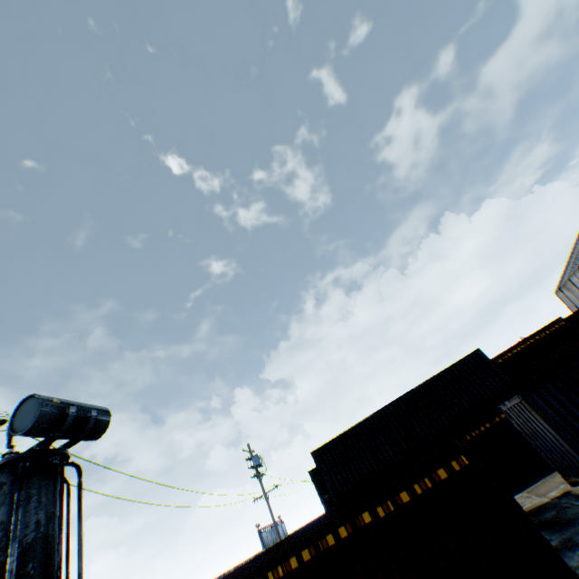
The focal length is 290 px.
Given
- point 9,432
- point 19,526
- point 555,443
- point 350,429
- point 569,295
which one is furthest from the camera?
point 569,295

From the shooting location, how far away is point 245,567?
6.18m

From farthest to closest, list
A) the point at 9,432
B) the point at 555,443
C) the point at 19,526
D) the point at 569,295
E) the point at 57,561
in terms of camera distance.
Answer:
the point at 569,295, the point at 555,443, the point at 9,432, the point at 57,561, the point at 19,526

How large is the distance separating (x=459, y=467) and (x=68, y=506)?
28.7ft

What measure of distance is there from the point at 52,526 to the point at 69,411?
6.85 ft

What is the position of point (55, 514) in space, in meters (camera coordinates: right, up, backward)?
(-4.67, -4.49, -5.79)

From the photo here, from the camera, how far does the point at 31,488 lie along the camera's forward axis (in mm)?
5738

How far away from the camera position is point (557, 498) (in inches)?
386

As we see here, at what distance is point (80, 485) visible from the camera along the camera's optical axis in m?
6.39

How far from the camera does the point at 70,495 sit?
688 cm

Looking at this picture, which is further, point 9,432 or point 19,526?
point 9,432

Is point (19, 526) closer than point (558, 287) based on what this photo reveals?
Yes

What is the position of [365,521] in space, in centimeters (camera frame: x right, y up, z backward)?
(155, -476, -594)

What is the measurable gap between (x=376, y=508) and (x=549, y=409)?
7.47 meters

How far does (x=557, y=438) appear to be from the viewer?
9.03 m

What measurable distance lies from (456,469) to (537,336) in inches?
976

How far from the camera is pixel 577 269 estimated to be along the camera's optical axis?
38.7m

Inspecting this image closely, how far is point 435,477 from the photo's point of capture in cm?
593

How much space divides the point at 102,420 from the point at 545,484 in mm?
16393

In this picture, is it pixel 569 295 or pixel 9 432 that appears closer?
pixel 9 432

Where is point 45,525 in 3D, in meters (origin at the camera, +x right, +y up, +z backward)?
(-4.66, -4.51, -5.54)

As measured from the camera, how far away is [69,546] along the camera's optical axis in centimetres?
629

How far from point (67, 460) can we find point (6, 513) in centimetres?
142
